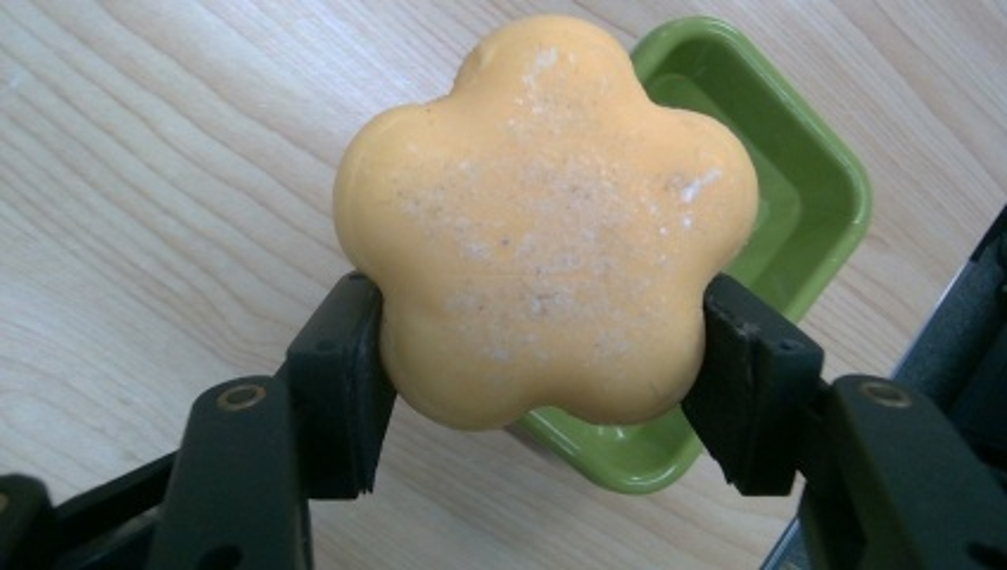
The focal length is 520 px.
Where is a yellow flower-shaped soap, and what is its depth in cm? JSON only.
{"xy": [547, 200], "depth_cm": 6.9}
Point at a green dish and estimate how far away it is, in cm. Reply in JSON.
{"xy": [704, 72], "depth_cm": 16.5}
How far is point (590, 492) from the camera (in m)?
0.189
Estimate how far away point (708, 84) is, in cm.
16.8
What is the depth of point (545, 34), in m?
0.068
